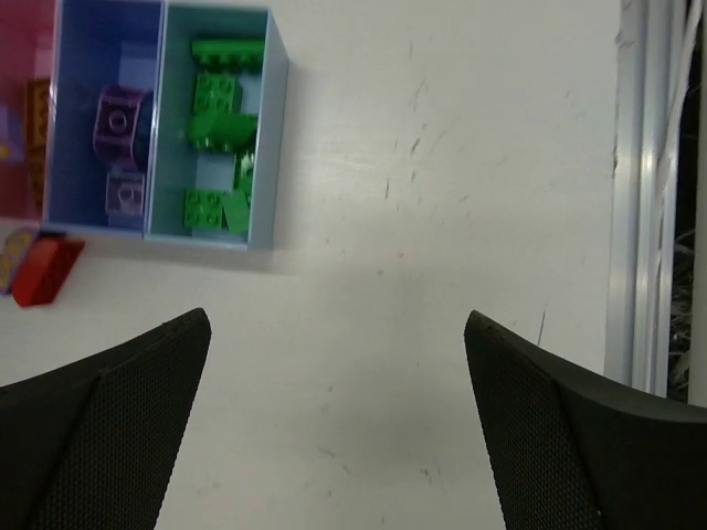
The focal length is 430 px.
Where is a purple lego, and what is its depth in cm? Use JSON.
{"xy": [122, 104], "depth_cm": 32.7}
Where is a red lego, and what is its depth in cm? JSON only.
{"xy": [50, 260], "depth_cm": 34.7}
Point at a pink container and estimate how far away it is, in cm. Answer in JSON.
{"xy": [25, 19], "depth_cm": 35.3}
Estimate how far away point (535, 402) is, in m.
0.093
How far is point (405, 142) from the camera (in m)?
0.364
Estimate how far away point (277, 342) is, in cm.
37.3
